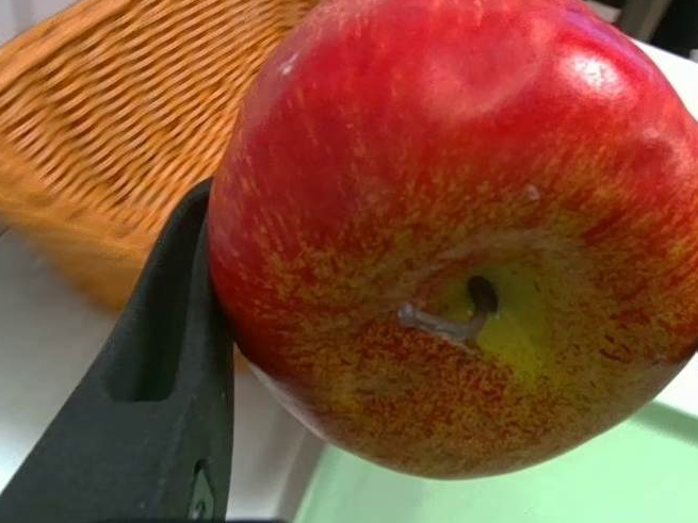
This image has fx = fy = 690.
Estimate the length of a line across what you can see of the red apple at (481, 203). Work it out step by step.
Real size: about 6.8 cm
Opposite edges: (295, 414), (628, 39)
Size in the image = sqrt((628 - 295)^2 + (414 - 39)^2) = 502 px
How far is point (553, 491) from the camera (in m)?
0.277
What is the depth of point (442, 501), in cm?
26.3
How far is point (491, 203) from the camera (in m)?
0.079
